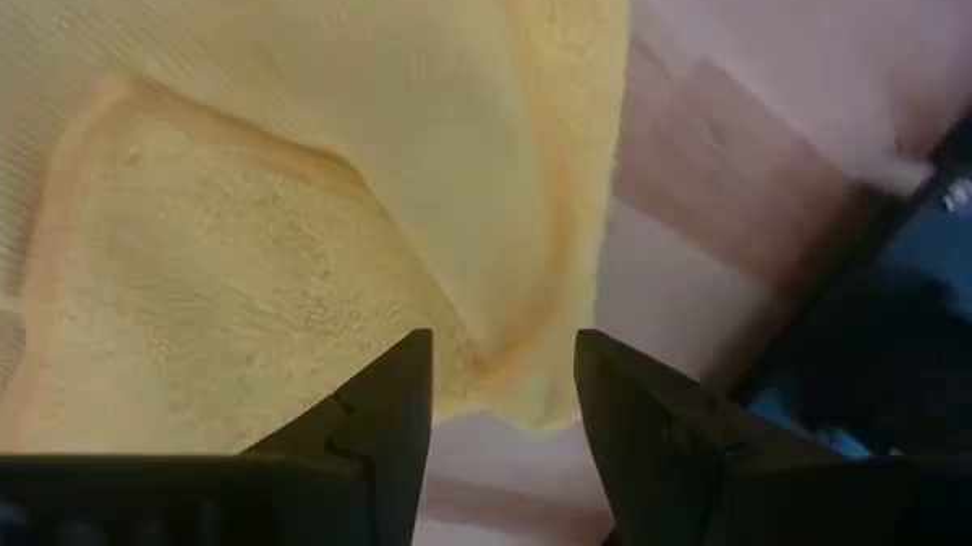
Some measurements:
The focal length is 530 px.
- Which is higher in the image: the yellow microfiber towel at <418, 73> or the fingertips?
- The yellow microfiber towel at <418, 73>
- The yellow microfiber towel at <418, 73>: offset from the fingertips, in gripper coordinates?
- Left by 19 millimeters / up by 53 millimeters / forward by 25 millimeters
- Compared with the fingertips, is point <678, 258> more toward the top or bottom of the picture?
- Top
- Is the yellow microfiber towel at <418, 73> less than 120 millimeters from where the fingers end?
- Yep
